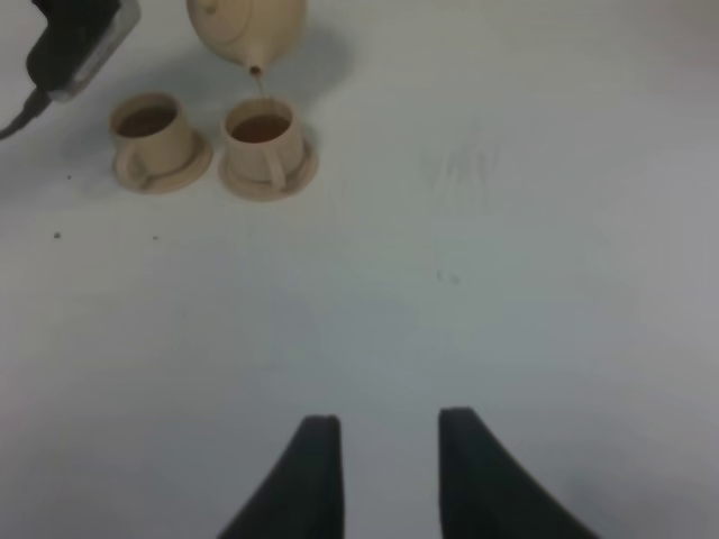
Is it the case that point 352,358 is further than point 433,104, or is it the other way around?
point 433,104

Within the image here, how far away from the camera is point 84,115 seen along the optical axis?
58.9 centimetres

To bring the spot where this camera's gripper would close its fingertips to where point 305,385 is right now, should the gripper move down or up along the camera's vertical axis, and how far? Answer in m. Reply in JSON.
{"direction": "down", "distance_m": 0.041}

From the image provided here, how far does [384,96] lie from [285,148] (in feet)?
0.430

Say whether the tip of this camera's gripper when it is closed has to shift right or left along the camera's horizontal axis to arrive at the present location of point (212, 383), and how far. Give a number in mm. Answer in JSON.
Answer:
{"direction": "left", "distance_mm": 95}

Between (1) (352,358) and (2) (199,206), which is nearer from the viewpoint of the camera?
(1) (352,358)

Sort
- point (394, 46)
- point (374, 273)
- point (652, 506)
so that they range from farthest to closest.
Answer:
point (394, 46), point (374, 273), point (652, 506)

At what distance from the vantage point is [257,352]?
43.9 centimetres

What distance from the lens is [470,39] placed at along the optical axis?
63.6 centimetres

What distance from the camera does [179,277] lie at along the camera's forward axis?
1.569 feet

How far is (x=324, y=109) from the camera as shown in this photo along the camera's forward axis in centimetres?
58.3

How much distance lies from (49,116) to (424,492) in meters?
0.446

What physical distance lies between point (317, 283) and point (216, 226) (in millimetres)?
95

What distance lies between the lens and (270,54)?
0.491 meters

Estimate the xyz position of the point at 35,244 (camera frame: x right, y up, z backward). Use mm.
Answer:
(-237, 19, -502)

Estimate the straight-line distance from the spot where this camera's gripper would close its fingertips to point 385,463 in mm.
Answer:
281

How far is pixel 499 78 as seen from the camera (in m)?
0.600

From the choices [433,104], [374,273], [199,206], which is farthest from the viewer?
[433,104]

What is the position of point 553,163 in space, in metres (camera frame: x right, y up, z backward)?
(0.148, 0.083, -0.532)

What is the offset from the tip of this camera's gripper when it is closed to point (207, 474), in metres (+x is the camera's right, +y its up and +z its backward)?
(-0.090, -0.086, -0.270)

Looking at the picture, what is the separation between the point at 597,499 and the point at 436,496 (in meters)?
0.086

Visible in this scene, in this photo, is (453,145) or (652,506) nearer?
(652,506)

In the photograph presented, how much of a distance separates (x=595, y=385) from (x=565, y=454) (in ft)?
0.164

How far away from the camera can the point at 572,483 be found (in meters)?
0.379

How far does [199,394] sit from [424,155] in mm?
255

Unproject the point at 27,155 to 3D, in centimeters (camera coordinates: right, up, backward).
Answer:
(-27.1, 9.3, -56.1)

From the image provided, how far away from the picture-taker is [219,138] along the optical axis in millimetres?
566
